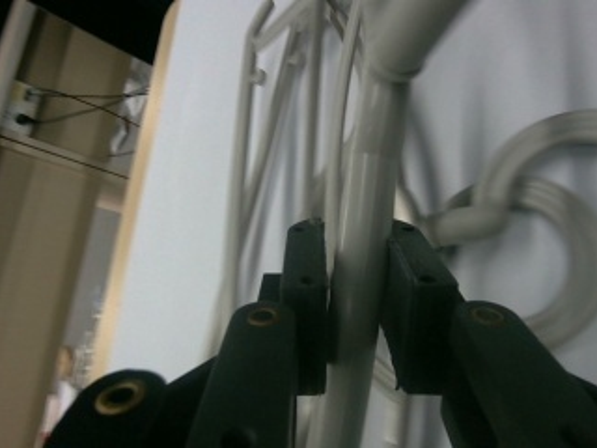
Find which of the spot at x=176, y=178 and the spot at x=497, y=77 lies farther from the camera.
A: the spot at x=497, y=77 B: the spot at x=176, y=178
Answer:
B
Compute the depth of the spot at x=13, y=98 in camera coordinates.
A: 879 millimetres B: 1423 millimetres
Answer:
B
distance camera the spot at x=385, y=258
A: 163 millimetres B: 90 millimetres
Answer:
B
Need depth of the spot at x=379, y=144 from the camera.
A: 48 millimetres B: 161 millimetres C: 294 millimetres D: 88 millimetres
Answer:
D
